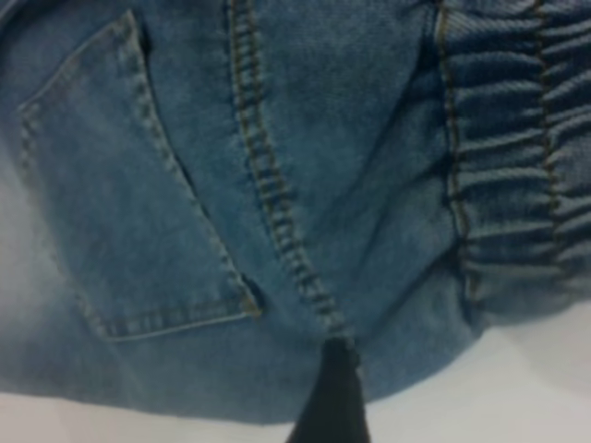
(1) Determine the additional camera distance of the point at <530, 387> over the point at <480, 25>. Measure in centimetres.
Solution: 3.2
(2) Say the depth of the point at <569, 352>. Measure in centimetres.
Solution: 17.3
(3) How far away from the viewer does the point at <417, 89> sit (centimetres)?
Solution: 16.4
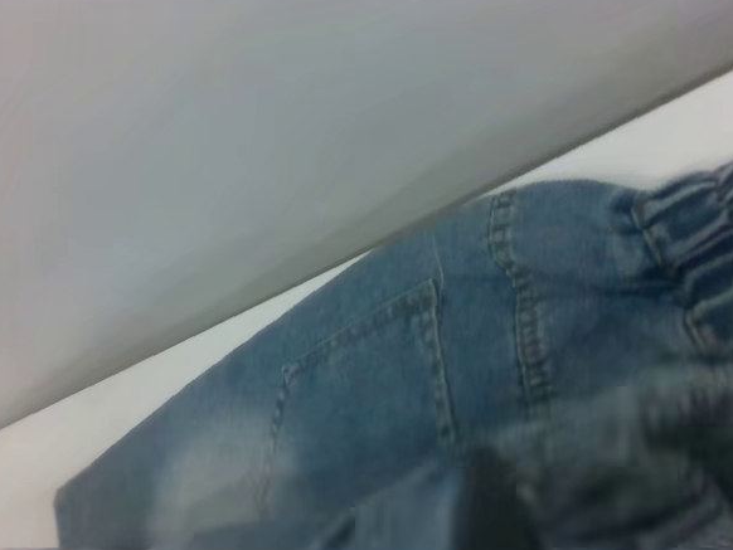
(4) Say the depth of the point at <156, 374>. Measure in centimetres.
Solution: 53.9
(5) How far away from the viewer does the point at <169, 380> sit (centimetres)?
Solution: 52.3
